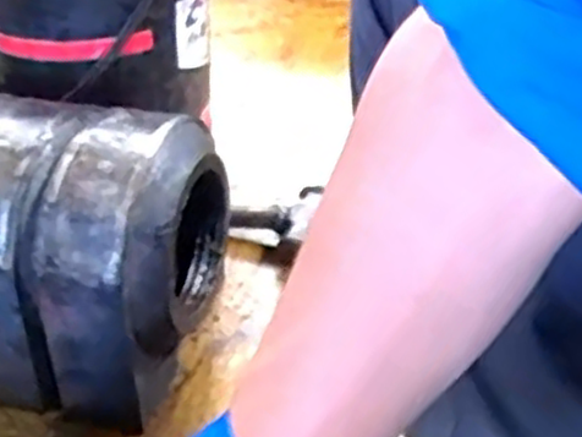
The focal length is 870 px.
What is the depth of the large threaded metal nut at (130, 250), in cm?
79.2
